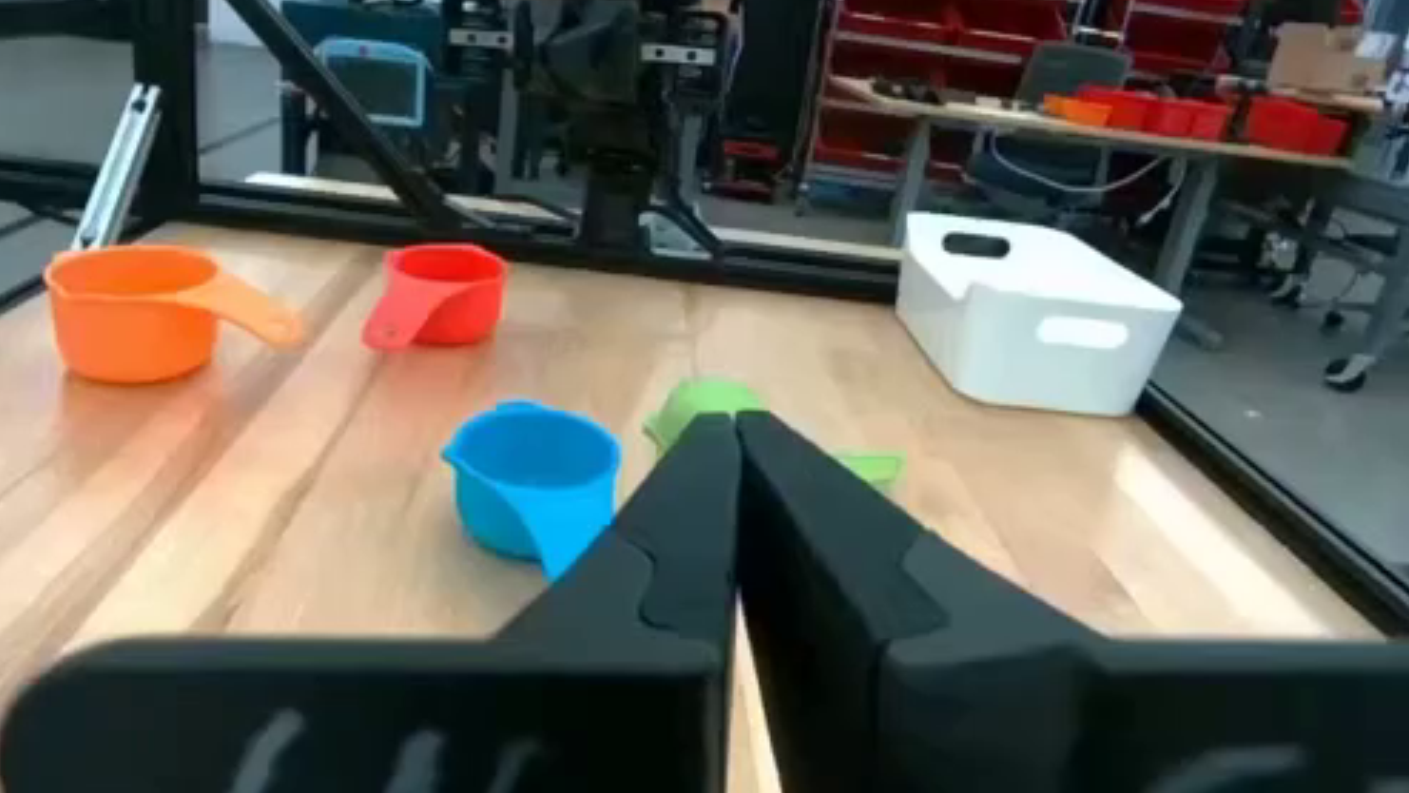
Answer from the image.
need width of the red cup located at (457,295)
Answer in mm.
About 75 mm.
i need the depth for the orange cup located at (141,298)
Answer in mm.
About 455 mm.
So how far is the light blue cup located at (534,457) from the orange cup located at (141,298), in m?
About 0.214 m.
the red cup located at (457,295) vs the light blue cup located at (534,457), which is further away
The red cup.
